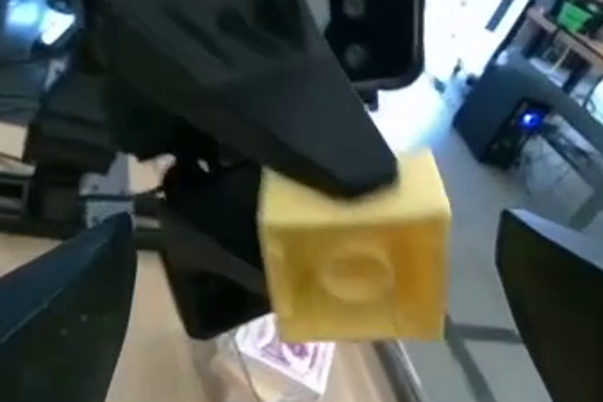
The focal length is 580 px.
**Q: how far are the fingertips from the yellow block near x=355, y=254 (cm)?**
about 1.5 centimetres

